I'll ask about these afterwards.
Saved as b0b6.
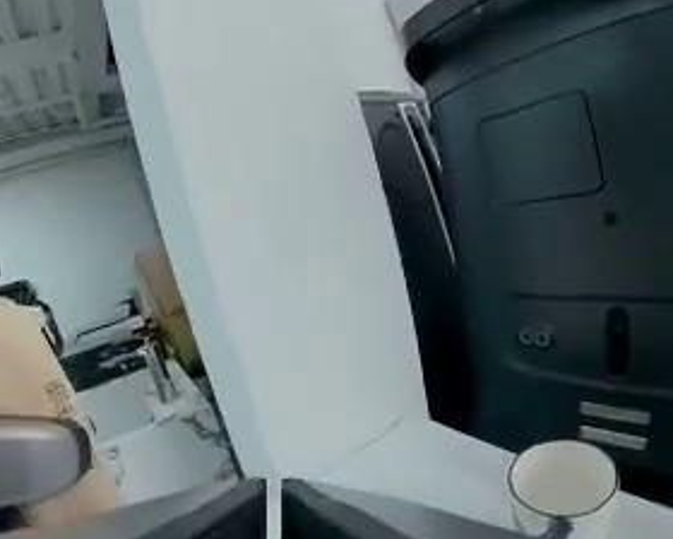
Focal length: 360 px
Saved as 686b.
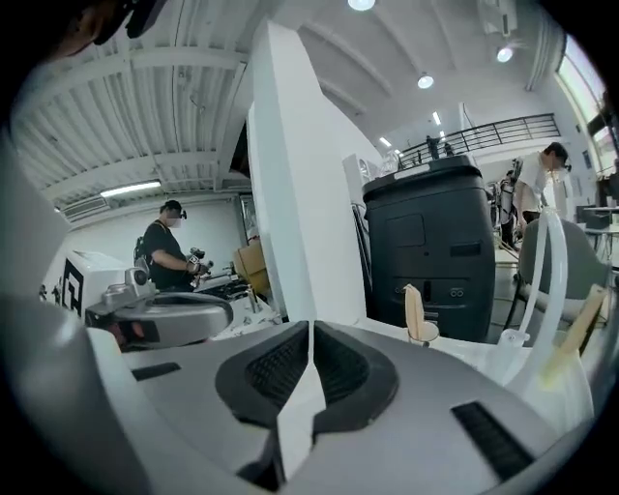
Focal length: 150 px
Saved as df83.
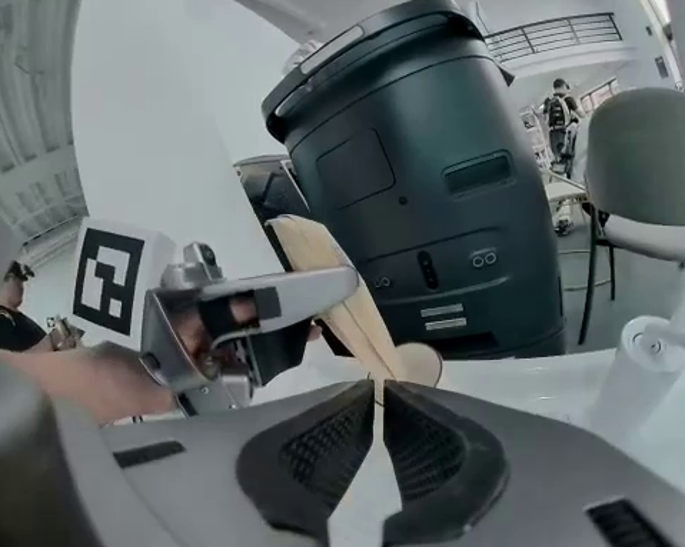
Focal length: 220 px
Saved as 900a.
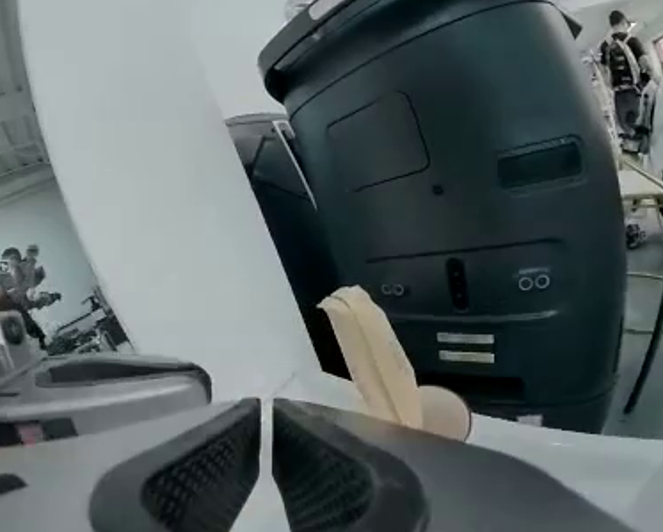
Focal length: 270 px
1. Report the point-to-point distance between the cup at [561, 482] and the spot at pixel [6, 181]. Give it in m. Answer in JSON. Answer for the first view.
{"result_m": 3.97}
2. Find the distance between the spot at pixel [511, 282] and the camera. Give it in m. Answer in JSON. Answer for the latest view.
{"result_m": 0.39}
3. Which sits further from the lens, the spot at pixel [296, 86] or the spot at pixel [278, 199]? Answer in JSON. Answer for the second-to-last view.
{"result": "spot at pixel [278, 199]"}
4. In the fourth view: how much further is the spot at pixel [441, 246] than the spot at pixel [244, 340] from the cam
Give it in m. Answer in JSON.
{"result_m": 0.08}
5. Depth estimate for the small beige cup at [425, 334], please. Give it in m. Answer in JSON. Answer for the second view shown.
{"result_m": 0.26}
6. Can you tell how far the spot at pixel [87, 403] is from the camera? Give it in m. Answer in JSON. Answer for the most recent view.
{"result_m": 0.07}
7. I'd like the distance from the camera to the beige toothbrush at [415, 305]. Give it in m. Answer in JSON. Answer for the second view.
{"result_m": 0.27}
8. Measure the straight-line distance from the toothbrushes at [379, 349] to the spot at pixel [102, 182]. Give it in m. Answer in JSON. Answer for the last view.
{"result_m": 0.32}
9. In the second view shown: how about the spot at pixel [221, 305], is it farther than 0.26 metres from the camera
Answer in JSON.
{"result": false}
